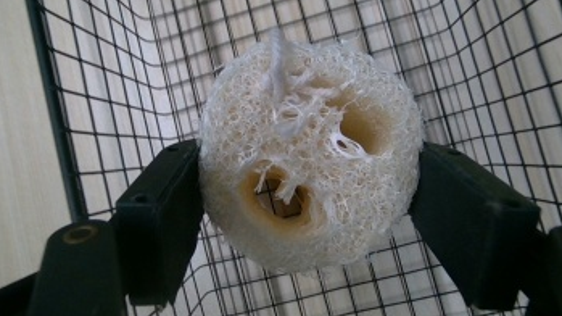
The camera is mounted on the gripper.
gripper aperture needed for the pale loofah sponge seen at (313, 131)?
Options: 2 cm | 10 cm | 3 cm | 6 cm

6 cm

